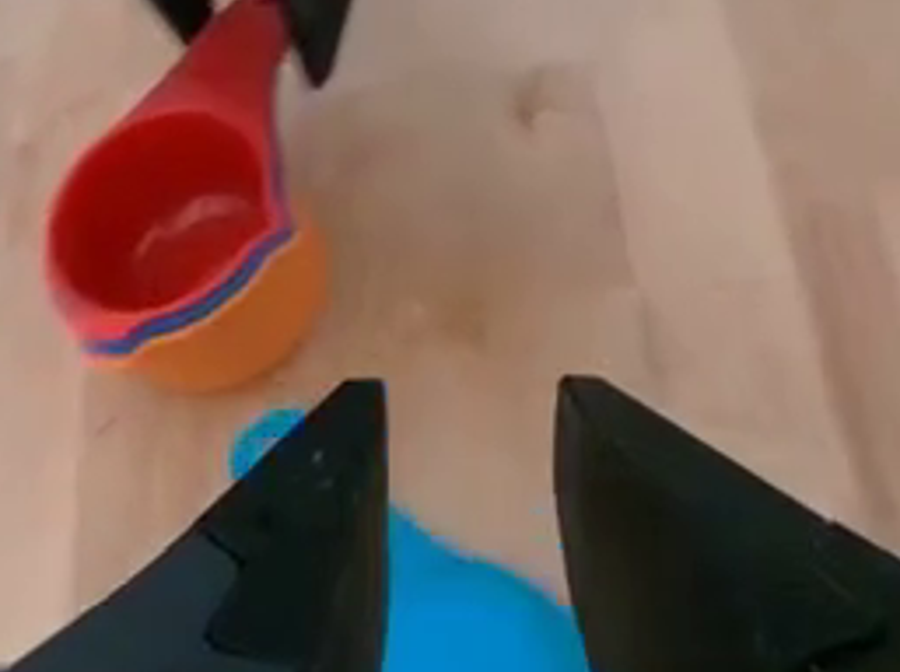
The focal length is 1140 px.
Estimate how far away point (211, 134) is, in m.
0.354
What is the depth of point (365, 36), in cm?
43.2
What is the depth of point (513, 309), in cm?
35.6
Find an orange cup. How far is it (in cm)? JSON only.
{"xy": [176, 190], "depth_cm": 37.9}
